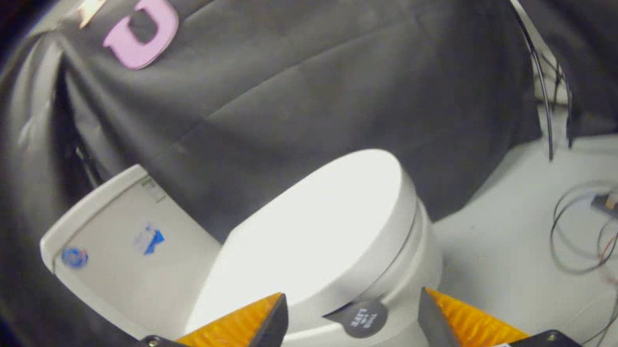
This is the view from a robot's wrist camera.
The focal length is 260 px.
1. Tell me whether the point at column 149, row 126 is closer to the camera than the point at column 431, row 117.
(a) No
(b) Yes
a
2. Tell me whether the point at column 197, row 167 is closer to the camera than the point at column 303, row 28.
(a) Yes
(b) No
b
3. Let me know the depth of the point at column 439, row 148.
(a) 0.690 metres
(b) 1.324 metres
a
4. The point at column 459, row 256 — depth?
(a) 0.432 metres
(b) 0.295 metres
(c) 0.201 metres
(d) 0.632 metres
d
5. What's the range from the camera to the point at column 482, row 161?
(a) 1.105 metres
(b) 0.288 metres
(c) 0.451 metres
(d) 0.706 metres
d
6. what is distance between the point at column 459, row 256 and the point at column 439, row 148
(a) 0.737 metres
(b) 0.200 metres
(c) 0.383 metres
c
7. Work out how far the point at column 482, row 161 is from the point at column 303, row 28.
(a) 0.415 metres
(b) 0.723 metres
b
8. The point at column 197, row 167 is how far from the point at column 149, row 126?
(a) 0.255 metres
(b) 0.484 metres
a
